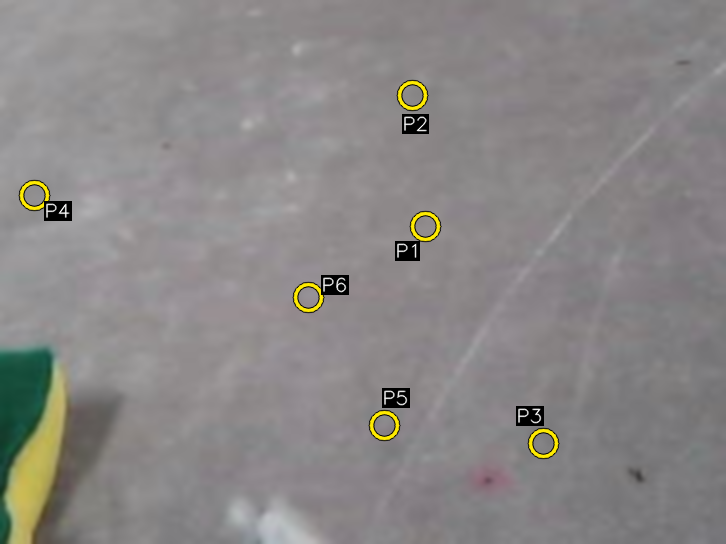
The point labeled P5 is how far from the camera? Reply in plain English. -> Approximately 331 mm.
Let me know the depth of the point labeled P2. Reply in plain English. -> Around 518 mm.
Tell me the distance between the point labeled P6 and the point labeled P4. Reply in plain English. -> I'd say 170 mm.
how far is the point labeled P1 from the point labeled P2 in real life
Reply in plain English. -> Straight line: 114 mm.
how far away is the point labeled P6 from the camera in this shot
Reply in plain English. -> About 394 mm.
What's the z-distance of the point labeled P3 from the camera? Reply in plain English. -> Approximately 315 mm.
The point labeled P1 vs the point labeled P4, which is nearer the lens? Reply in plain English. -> Going with the point labeled P1.
